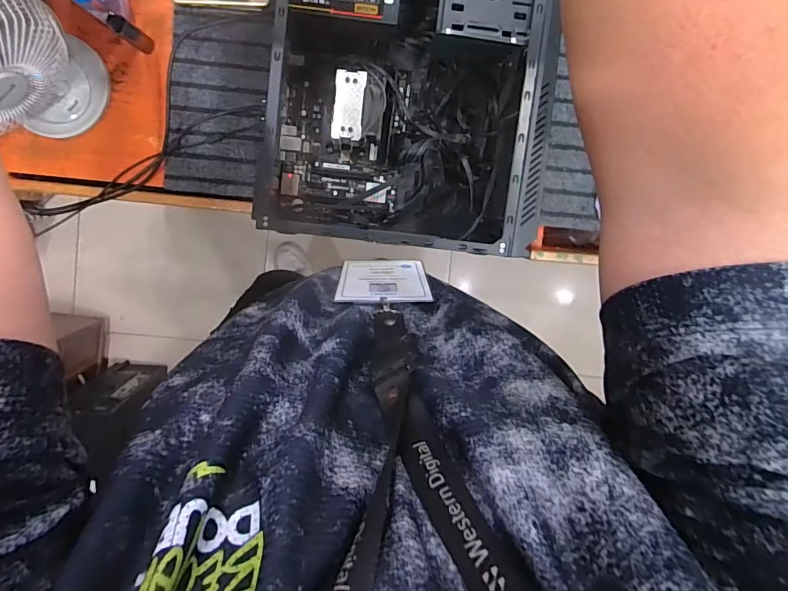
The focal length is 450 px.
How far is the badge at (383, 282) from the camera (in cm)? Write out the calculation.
Edge pixels: (334, 296), (432, 296)
Actual span ≈ 10.6 cm
Span in pixels = 432 - 334 = 98 px
Distance from the camera = focal length * actual span / span in pixels = 450 * 10.6 / 98 = 48.7 cm
